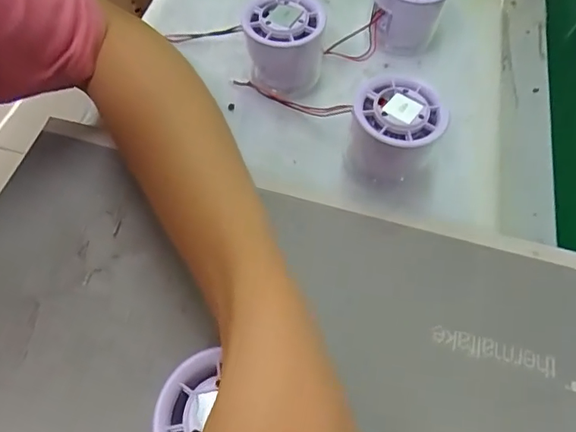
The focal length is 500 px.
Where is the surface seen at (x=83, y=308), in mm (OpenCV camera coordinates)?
(-114, 51, 284)

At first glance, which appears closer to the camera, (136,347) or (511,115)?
(136,347)

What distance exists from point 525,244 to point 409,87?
12.2cm

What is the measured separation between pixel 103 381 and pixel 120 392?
1.1 centimetres

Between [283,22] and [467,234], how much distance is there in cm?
18.7

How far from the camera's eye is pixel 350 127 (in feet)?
1.131

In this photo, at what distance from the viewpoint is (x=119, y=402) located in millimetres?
268

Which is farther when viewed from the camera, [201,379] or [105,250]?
[105,250]

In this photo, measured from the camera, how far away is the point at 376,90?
31.4cm

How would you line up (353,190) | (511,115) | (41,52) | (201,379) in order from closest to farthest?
1. (201,379)
2. (41,52)
3. (353,190)
4. (511,115)

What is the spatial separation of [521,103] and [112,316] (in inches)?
13.60

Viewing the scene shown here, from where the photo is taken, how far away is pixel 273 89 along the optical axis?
37.0 centimetres

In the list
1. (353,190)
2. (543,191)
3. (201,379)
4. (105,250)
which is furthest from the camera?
(543,191)

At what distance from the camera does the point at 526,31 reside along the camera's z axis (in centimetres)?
44.1

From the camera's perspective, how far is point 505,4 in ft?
1.483

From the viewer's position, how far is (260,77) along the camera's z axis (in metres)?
0.378

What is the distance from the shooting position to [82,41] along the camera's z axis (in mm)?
284

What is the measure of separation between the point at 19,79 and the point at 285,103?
172mm

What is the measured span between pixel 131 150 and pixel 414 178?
0.187 metres

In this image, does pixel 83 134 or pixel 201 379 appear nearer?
pixel 201 379

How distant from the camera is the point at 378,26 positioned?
0.391 meters

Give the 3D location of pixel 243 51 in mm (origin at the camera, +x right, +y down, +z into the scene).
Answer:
(-35, -130, 392)

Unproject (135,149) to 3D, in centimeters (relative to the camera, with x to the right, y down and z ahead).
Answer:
(-8.2, -3.6, 27.0)
